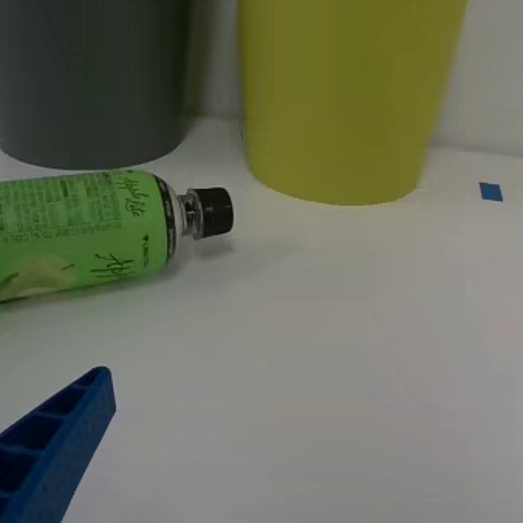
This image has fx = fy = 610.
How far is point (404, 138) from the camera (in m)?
0.483
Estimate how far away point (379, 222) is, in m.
0.475
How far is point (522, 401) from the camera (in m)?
0.310
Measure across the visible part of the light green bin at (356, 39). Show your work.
Real size ≈ 16.9 cm
Edge pixels: (238, 34), (452, 57)
Size in the image = sqrt((452 - 238)^2 + (57 - 34)^2) = 215 px
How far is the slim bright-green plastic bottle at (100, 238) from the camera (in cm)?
34.5
